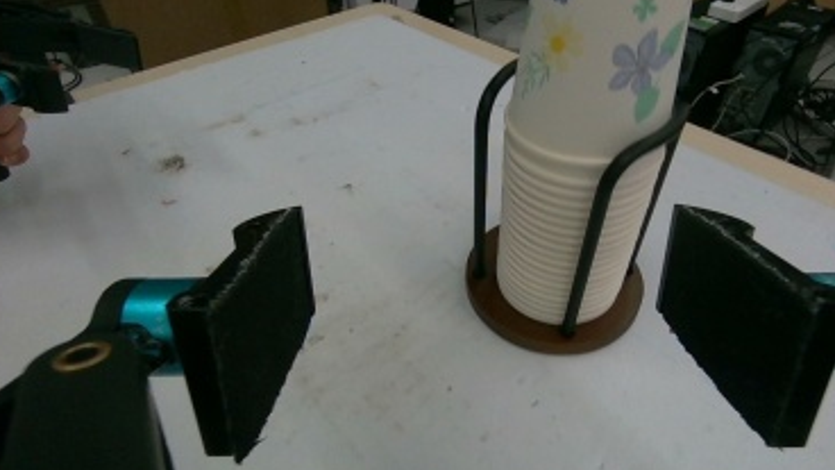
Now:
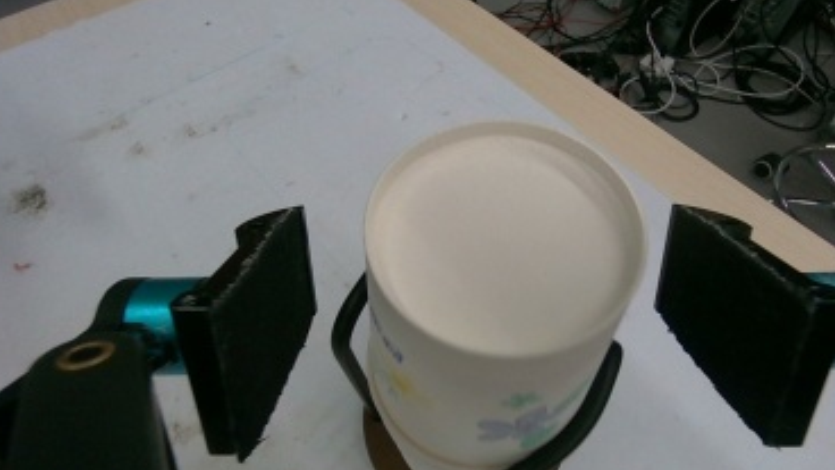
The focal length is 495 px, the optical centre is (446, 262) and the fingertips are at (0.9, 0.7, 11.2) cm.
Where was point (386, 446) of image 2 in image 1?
[491, 293]
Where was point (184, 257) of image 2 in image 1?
[299, 193]
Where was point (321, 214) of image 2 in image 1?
[410, 166]
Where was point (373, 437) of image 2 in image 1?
[476, 294]
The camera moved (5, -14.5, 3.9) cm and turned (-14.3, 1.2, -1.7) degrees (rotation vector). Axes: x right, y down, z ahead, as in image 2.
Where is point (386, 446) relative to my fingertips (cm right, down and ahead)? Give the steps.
In image 1: (491, 293)
Lens distortion: small
With the camera's turn undone = (491, 293) rotated by (14.3, -1.2, 1.7) degrees = (482, 170)
Shift in y = 170 - 446 = -276 px
Pixels from centre = 170 - 262 = -92 px
Depth = (focal length * move down - pixels from centre * move ahead) / shift = (495 * (-14.5) - (-92) * 3.9) / (-276) = (-7177.5 - (-358.8)) / (-276) = -6818.7 / (-276) = 24.7 cm
Right of the camera = (x - centre x) * depth / focal length = (386 - 446) * 24.7 / 495 = -3.0 cm
Down from the camera = (y - centre y) * depth / focal length = (446 - 262) * 24.7 / 495 = 9.2 cm
From the fingertips = (right, down, depth) - fingertips = (-3.0, 9.2, 24.7) - (0.9, 0.7, 11.2) = (-3.9, 8.5, 13.5) cm
Between the fingers? no
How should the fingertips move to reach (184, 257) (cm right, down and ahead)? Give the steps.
In image 1: (299, 193)
Lens distortion: small
With the camera's turn undone = (299, 193) rotated by (14.3, -1.2, 1.7) degrees = (281, 54)
Shift in y = 54 - 257 = -203 px
Pixels from centre = 54 - 262 = -208 px
Depth = (focal length * move down - pixels from centre * move ahead) / shift = (495 * (-14.5) - (-208) * 3.9) / (-203) = (-7177.5 - (-811.2)) / (-203) = -6366.3 / (-203) = 31.4 cm
Right of the camera = (x - centre x) * depth / focal length = (184 - 446) * 31.4 / 495 = -16.6 cm
Down from the camera = (y - centre y) * depth / focal length = (257 - 262) * 31.4 / 495 = -0.3 cm
From the fingertips = (right, down, depth) - fingertips = (-16.6, -0.3, 31.4) - (0.9, 0.7, 11.2) = (-17.5, -1.0, 20.2) cm
Between the fingers? no
